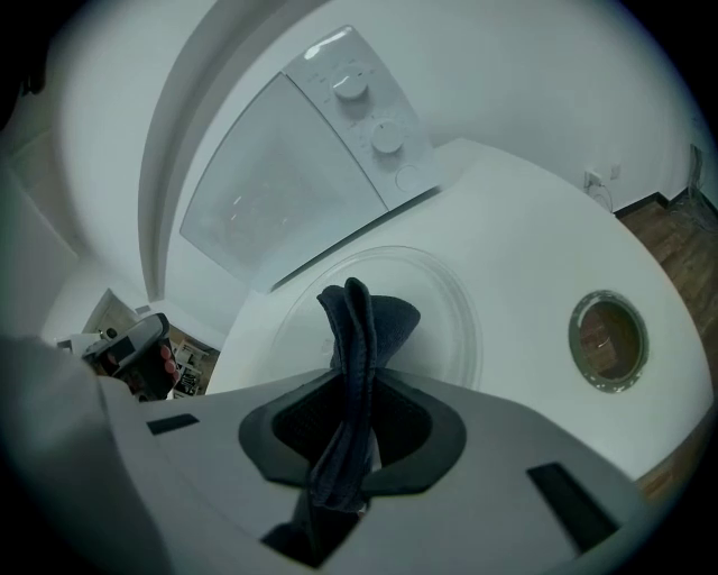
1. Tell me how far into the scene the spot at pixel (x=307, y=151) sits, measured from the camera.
about 18.3 cm
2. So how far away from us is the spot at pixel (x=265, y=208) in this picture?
about 24.1 cm
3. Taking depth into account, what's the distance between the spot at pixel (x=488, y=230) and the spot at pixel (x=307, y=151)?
about 23.6 cm
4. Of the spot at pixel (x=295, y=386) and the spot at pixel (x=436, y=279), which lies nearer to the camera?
the spot at pixel (x=295, y=386)
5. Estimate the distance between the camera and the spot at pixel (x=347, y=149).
about 18.3 cm
